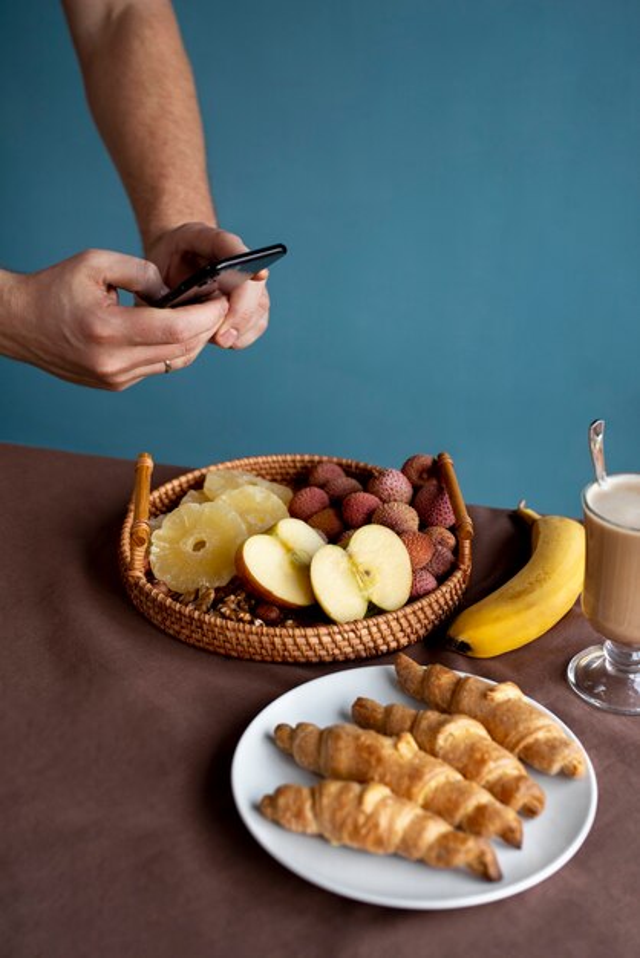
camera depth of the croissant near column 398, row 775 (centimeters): 98
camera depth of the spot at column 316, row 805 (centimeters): 98
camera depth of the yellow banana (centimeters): 122
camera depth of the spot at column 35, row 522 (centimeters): 139
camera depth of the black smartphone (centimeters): 130
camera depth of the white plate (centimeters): 96
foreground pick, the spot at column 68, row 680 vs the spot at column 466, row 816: spot at column 466, row 816
